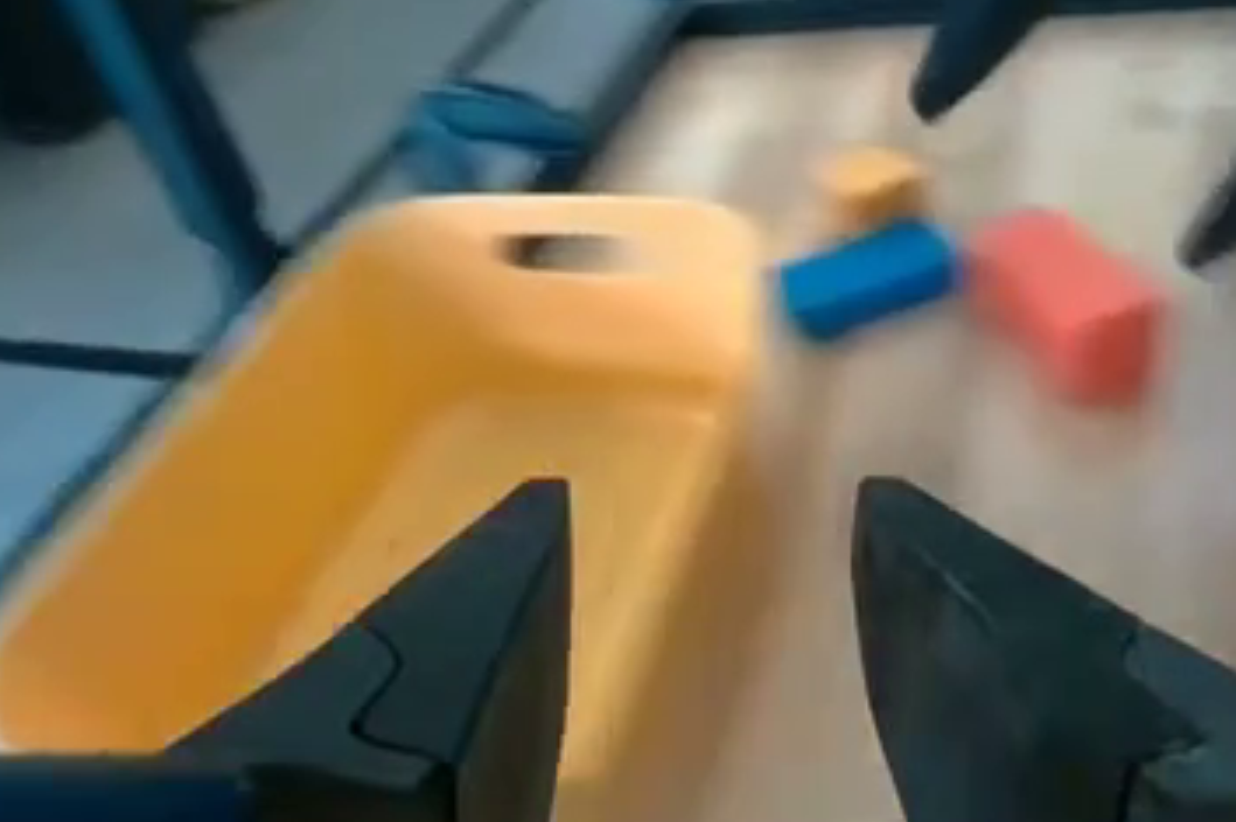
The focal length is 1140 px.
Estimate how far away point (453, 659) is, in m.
0.070
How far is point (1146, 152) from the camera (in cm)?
42.9
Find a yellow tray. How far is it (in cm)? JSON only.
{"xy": [453, 369], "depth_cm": 39.0}
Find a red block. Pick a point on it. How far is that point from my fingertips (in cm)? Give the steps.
Where the fingertips would meet: at (725, 537), depth ~ 11.0 cm
Red block: at (1059, 292), depth ~ 33.5 cm
Ahead = object depth - fingertip depth = 33.5 - 11.0 = 22.5 cm
Right of the fingertips ~ 12.0 cm
Down from the fingertips ~ -3.3 cm
Total distance = sqrt(ahead**2 + right**2 + down**2) = sqrt(22.5**2 + 12.0**2 + (-3.3)**2) = 25.7 cm
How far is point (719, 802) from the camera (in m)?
0.269
